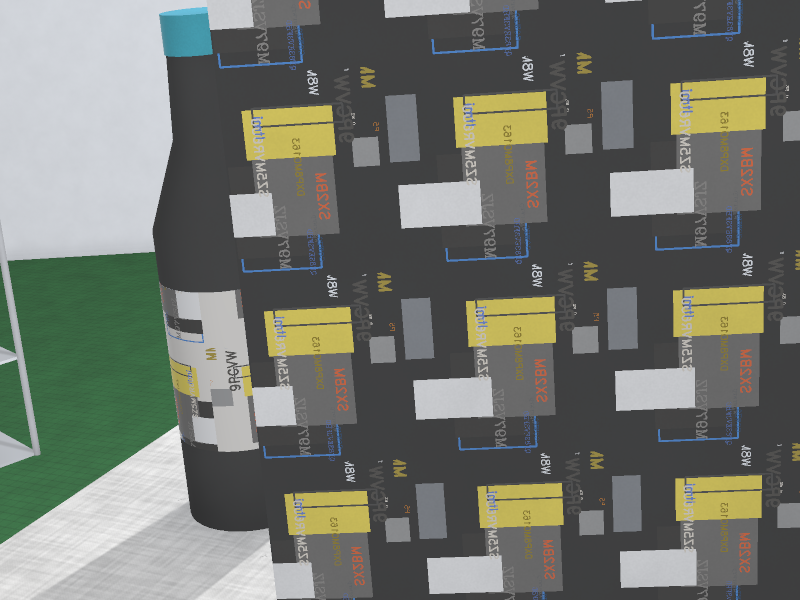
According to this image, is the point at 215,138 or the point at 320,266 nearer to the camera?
the point at 320,266

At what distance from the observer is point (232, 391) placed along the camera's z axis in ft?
1.935

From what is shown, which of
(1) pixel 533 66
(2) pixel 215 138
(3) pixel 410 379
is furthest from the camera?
(2) pixel 215 138

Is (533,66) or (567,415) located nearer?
(533,66)

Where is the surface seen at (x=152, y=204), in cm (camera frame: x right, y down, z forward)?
(-69.5, -26.8, 375.8)

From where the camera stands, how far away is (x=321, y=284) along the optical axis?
41.5 centimetres

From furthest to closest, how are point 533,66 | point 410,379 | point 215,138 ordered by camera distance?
point 215,138 → point 410,379 → point 533,66

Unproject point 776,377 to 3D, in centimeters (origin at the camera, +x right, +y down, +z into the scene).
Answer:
(11.7, 2.4, 41.5)

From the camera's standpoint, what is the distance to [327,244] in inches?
16.19

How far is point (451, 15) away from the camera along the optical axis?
387 millimetres

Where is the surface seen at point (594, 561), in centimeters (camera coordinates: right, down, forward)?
(6.4, 8.6, 43.9)

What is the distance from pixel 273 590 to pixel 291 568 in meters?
0.117

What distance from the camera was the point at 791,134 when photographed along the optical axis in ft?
1.285

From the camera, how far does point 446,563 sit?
44.3cm

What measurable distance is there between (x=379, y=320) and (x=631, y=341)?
0.078 m

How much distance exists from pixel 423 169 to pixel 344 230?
0.031 metres

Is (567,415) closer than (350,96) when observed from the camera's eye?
No

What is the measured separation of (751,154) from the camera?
394mm

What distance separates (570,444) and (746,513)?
0.061 meters

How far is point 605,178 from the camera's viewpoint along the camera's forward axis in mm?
399

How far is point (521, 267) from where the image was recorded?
41.0 centimetres

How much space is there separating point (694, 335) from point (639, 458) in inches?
1.75

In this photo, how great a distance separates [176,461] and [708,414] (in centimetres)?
34.7
